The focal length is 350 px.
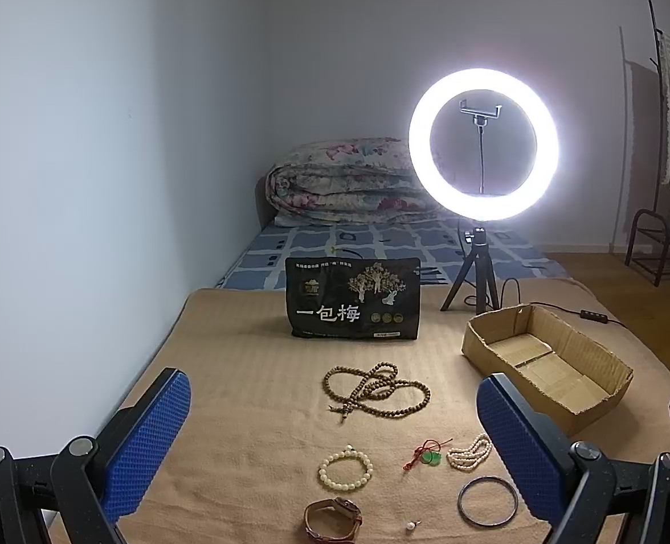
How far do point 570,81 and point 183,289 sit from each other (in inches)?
86.84

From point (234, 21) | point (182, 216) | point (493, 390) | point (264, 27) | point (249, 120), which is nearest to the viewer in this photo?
point (493, 390)

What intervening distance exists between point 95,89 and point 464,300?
2.684 ft

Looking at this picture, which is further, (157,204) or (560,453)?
(157,204)

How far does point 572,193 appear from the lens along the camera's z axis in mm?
1772

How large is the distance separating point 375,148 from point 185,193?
31.35 inches

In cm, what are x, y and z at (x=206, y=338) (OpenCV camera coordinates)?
(-24.6, 12.7, 63.4)

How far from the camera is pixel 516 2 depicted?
1.317 meters

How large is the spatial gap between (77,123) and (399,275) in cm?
57.5

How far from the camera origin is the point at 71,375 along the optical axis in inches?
14.49

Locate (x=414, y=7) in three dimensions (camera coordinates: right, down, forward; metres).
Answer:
(0.407, -1.338, 1.373)

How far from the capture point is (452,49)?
57.60 inches

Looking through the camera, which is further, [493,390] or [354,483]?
[354,483]

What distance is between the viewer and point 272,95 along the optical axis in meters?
1.566

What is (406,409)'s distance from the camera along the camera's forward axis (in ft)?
1.496

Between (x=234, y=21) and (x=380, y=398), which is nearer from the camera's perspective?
(x=380, y=398)

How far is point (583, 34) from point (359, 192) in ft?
5.955

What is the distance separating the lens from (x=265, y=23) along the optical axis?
135.0 centimetres

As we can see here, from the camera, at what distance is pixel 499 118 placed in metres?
0.501

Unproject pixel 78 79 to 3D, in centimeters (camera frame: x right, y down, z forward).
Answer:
(-37.5, -28.4, 35.3)

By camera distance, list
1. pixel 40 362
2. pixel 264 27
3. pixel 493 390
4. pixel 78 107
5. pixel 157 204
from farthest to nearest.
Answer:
pixel 264 27, pixel 157 204, pixel 78 107, pixel 40 362, pixel 493 390

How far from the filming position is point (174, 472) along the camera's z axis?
0.352 metres

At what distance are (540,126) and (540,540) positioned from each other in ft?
1.929
